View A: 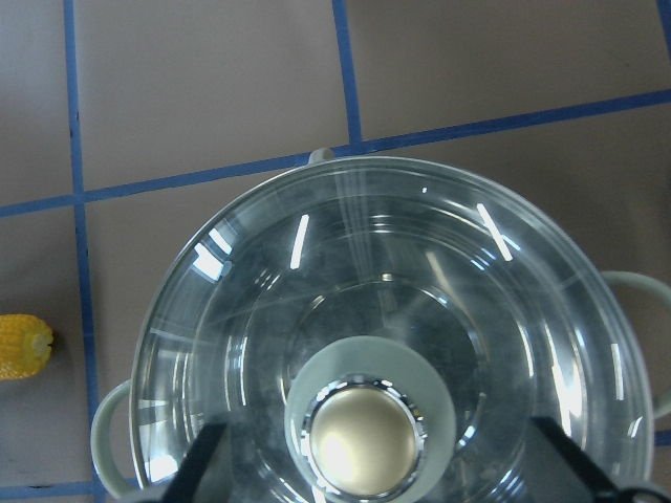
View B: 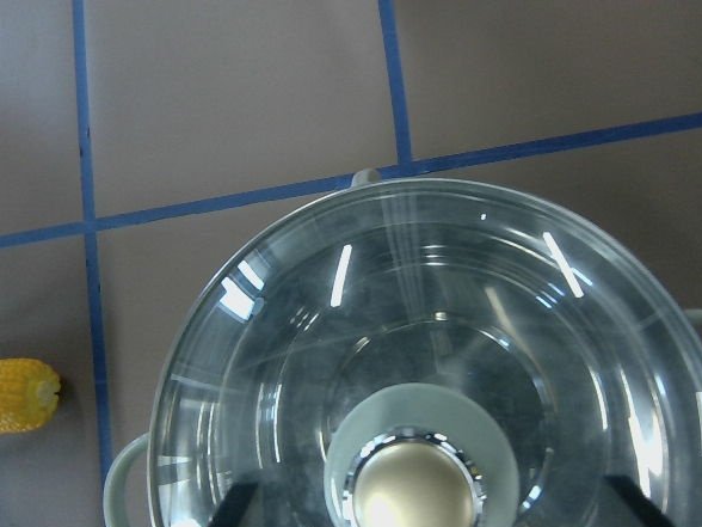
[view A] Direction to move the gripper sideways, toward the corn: left.
